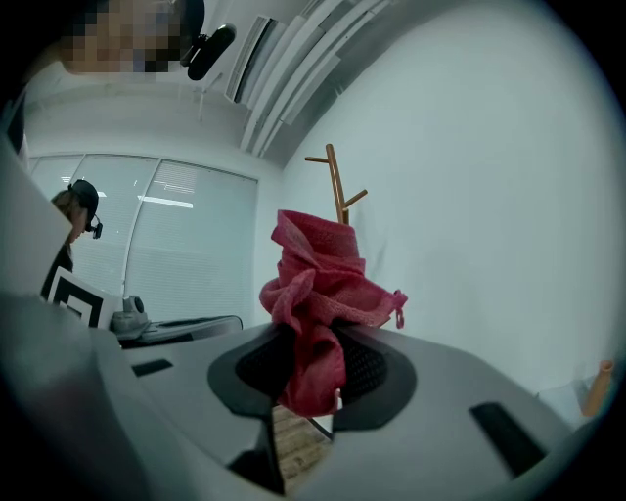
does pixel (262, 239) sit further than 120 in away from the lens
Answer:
no
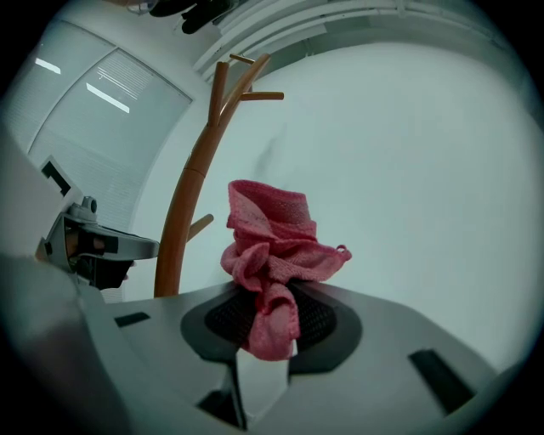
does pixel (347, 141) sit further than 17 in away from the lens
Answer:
no
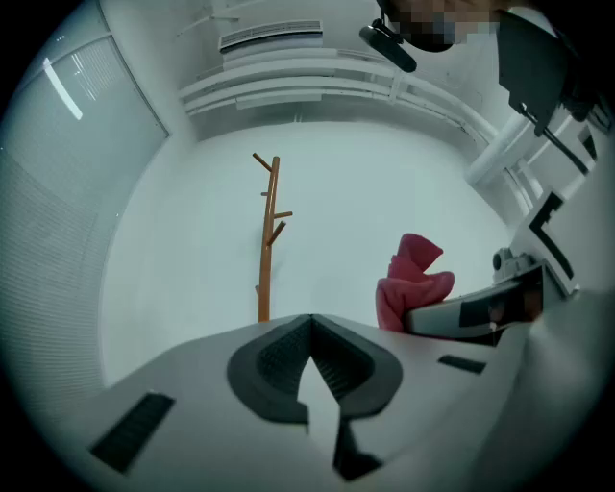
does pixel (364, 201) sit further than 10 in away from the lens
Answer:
yes
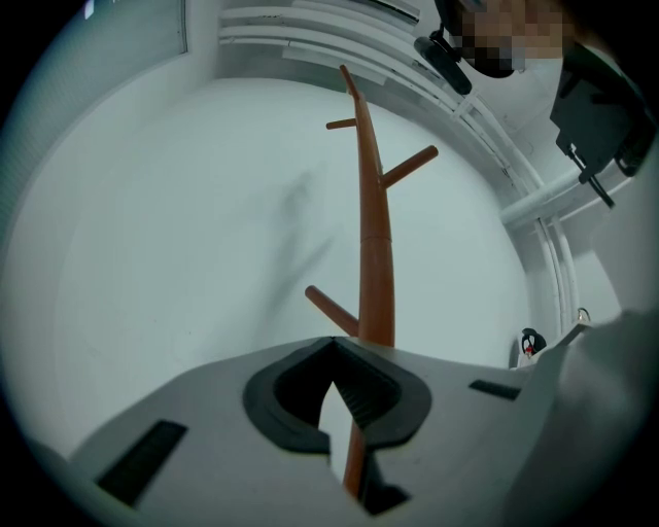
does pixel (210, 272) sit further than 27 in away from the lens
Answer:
no
